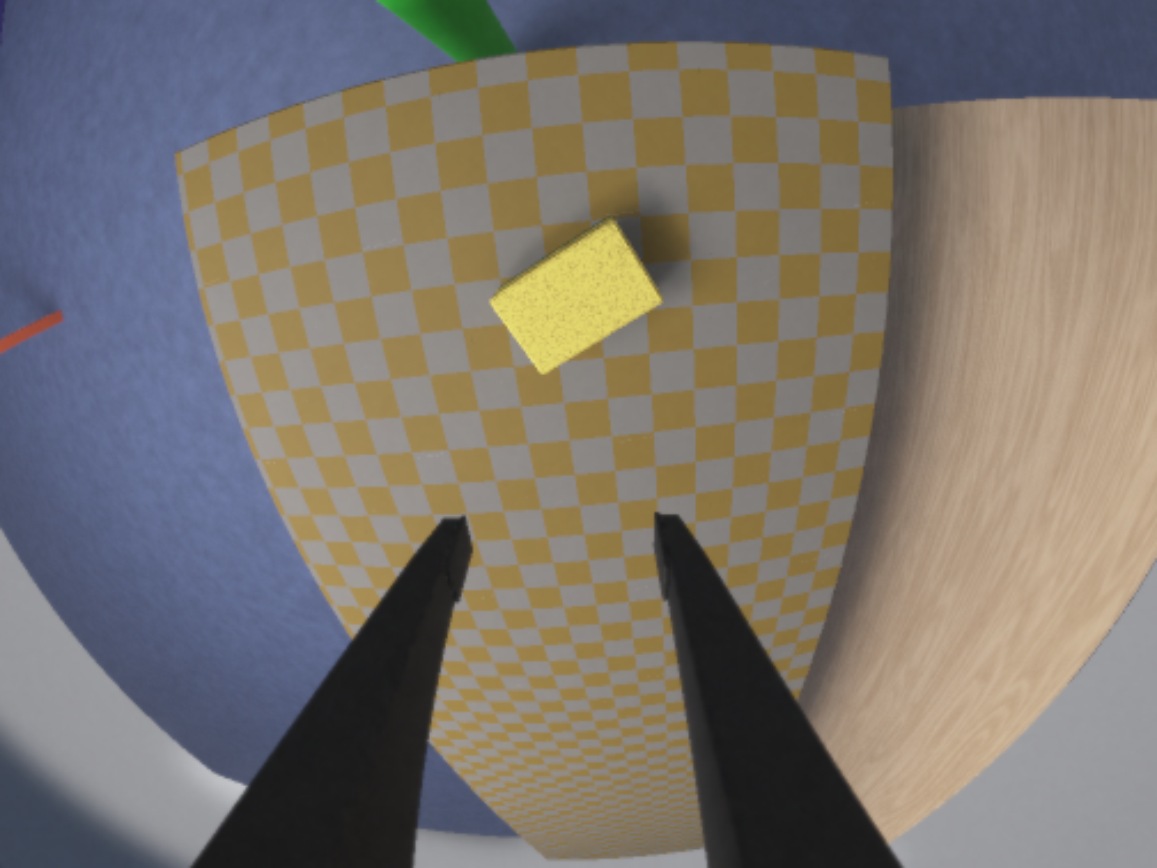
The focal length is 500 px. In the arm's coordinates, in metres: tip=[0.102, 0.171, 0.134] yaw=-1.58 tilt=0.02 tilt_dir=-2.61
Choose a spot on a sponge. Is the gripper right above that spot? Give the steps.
Sponge: at (577, 295)
Spot straight below the gripper: (574, 299)
Offset right in the image ≈ 0.002 m
Offset up in the image ≈ 0.003 m
Image right, in the arm's axes = (cos(yaw), sin(yaw)) = (cos(-1.58), sin(-1.58)) = (-0.009, -1.000)
Image up, in the arm's axes = (-sin(yaw), cos(yaw)) = (1.000, -0.009)
Move = offset right × image right + offset up × image up = 0.002 × (-0.009, -1.000) + 0.003 × (1.000, -0.009) = (0.003, -0.002) m
New position = tip + move = (0.102, 0.171) + (0.003, -0.002) = (0.105, 0.169) m
Length of the move = √(0.003² + (-0.002)²) = 0.004 m
Lined up (within 0.02 m)? 0.004 < 0.02, so yes
